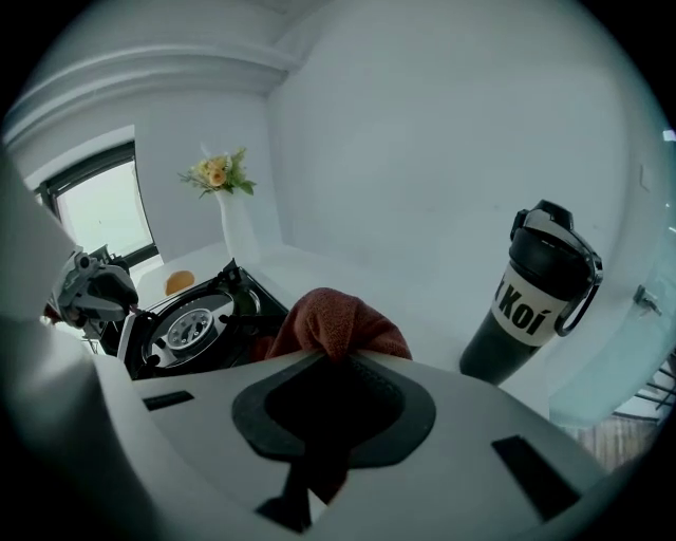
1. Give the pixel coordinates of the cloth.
[338, 322]
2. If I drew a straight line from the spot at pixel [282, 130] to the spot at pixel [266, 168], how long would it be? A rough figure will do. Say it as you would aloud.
thirty-six centimetres
